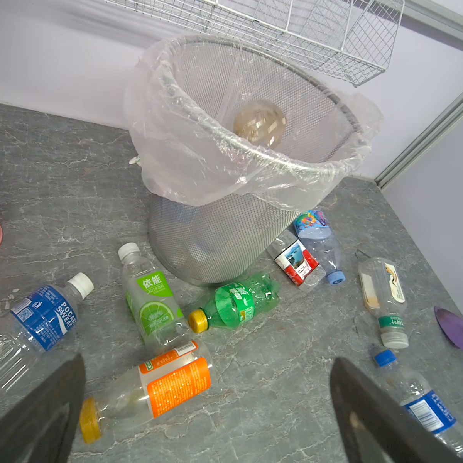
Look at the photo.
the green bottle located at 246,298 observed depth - 39.8 cm.
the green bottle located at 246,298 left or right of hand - Right.
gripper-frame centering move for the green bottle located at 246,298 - 7.2 cm right and 18.1 cm down.
